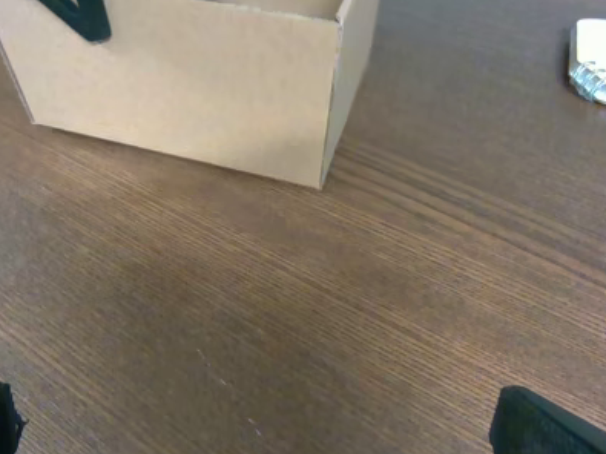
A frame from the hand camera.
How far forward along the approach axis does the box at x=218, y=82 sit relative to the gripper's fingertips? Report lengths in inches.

7.1 inches in the pointing direction.

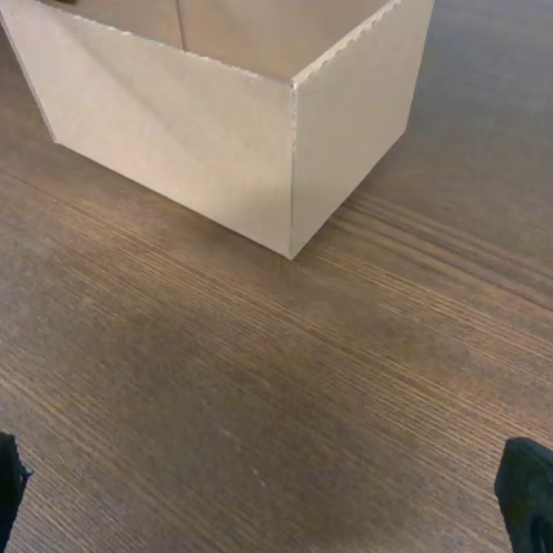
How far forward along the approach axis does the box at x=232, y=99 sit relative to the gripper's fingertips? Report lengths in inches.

5.7 inches in the pointing direction.

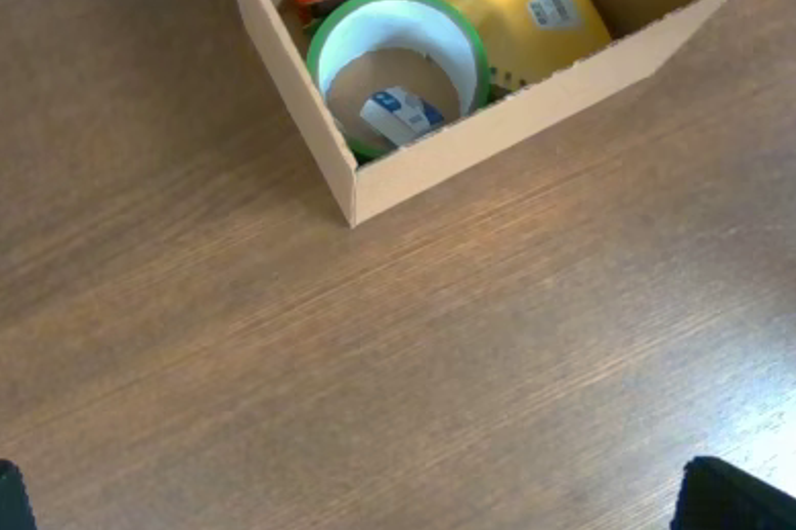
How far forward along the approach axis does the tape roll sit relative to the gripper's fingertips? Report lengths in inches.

11.5 inches in the pointing direction.

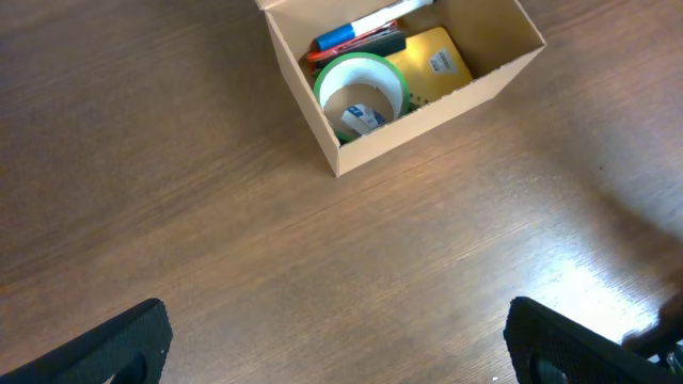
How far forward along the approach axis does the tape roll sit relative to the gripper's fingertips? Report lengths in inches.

11.5 inches in the pointing direction.

